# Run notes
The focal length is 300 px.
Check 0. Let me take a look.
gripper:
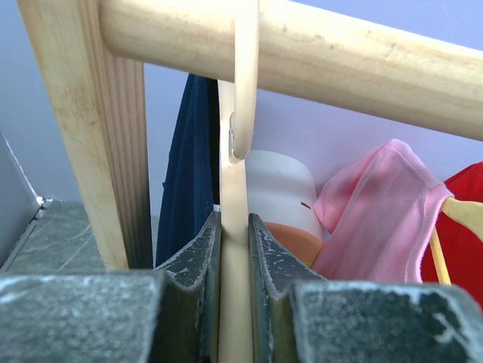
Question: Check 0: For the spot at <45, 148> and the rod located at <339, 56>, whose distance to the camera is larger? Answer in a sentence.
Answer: The farther one is the spot at <45, 148>.

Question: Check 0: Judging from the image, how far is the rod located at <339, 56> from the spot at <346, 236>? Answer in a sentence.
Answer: They're about 13.5 inches apart.

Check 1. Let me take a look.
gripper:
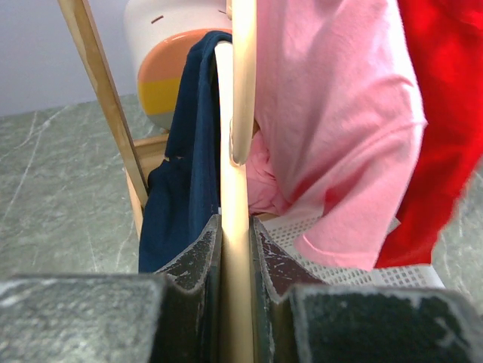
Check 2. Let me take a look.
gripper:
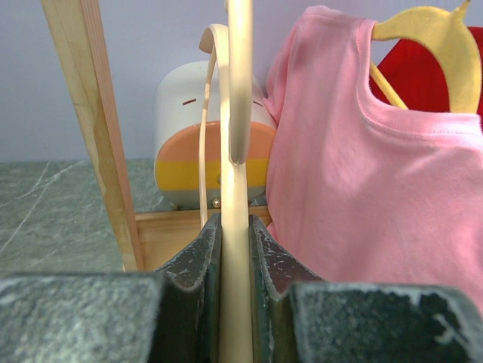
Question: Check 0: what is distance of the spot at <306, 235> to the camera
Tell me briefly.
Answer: Depth: 17.5 inches.

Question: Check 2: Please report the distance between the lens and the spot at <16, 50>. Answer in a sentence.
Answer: It's about 17.9 inches away.

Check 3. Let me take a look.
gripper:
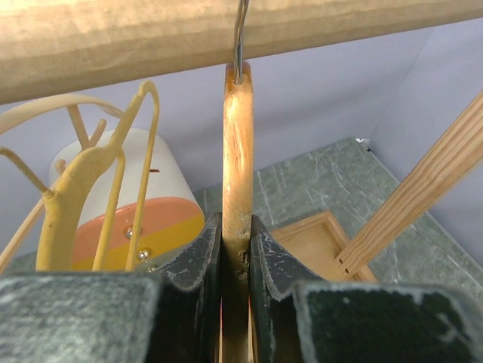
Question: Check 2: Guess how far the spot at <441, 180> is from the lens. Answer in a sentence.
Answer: The depth is 7.4 inches.

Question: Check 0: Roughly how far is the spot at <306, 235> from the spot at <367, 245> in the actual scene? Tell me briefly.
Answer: Just about 4.9 inches.

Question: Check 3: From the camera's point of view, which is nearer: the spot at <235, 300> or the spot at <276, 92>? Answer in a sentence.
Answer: The spot at <235, 300> is closer to the camera.

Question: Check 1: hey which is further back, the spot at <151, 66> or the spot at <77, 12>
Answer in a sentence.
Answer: I think the spot at <151, 66>.

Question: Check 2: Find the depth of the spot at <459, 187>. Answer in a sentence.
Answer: It's 7.0 inches away.

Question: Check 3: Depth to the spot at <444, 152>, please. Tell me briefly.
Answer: Approximately 13.2 inches.

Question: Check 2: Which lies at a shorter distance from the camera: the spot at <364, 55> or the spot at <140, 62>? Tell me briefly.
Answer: Looks like the spot at <364, 55>.

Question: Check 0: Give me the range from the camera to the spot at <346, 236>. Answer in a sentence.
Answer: Its depth is about 15.5 inches.

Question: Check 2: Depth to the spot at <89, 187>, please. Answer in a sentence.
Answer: The spot at <89, 187> sits about 24.4 inches away.

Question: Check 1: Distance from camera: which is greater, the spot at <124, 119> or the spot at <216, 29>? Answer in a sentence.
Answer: The farther one is the spot at <216, 29>.

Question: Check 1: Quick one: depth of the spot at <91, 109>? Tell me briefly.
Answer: Maybe 26.6 inches.

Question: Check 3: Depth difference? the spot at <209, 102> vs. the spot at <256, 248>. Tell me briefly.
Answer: Around 17.5 inches deeper.

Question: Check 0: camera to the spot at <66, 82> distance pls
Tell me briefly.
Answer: About 3.7 inches.

